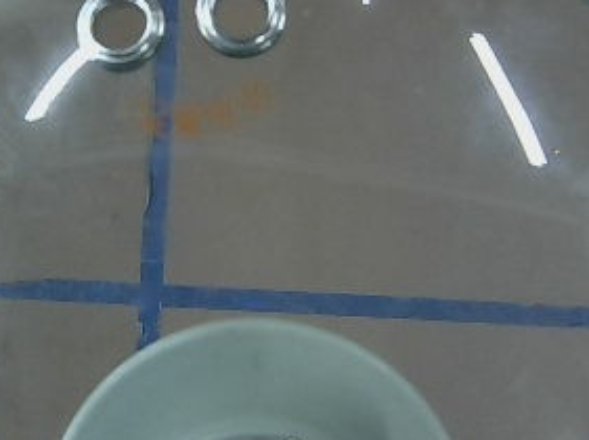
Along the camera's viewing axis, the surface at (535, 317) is 42.9 cm out.
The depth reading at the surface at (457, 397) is 42.8 cm.
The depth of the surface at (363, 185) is 37.3 cm.
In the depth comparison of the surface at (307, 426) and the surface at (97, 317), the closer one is the surface at (307, 426).
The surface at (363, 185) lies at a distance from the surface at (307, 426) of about 23.1 cm.
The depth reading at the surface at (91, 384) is 39.6 cm.
